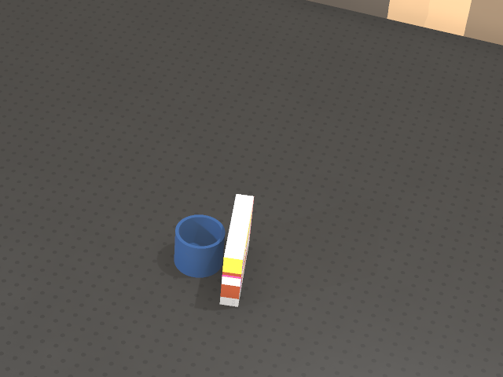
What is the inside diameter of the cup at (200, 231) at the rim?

About 4.5 cm

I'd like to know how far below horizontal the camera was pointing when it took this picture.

About 40°

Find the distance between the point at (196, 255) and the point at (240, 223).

About 5.8 cm

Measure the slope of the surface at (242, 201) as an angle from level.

About 0°

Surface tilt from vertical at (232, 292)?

About 0°

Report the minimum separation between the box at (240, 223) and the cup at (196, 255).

About 0.5 cm

